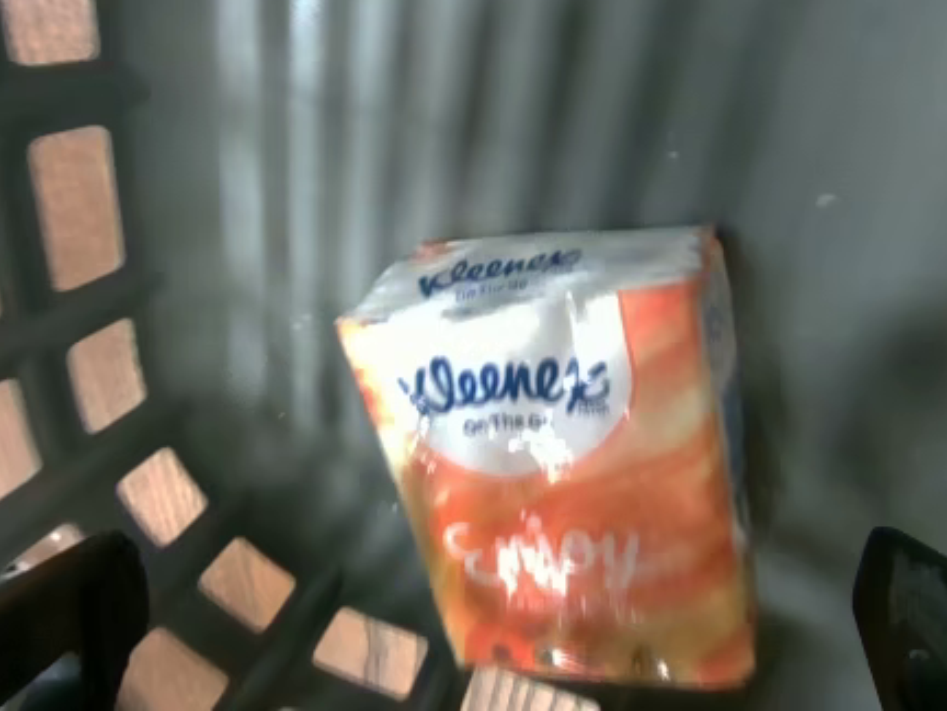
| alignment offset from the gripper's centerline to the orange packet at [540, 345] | 0.6cm to the right; 2.7cm up |
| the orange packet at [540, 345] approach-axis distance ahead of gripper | 1.3cm |
